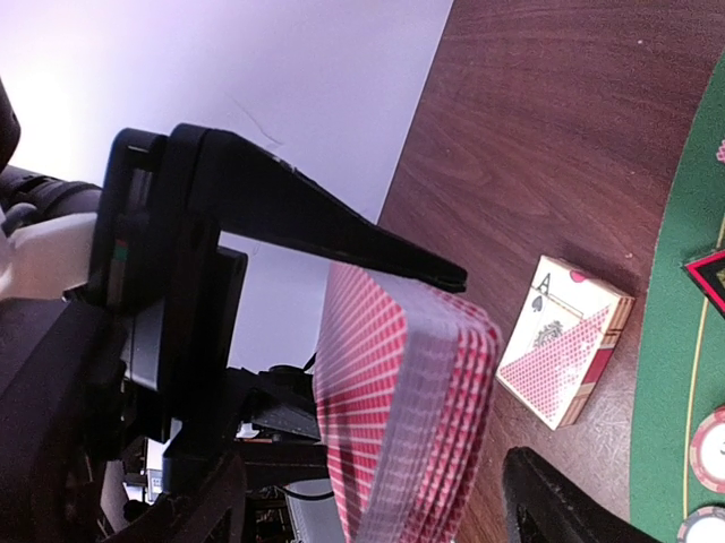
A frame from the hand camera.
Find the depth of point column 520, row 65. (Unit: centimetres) 27.9 centimetres
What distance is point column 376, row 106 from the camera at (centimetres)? 46.6 centimetres
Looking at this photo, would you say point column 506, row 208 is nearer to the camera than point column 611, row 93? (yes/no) No
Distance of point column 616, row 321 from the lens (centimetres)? 18.0 centimetres
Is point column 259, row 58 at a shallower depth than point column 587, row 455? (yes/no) No
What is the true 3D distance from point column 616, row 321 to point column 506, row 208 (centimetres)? 13.6 centimetres
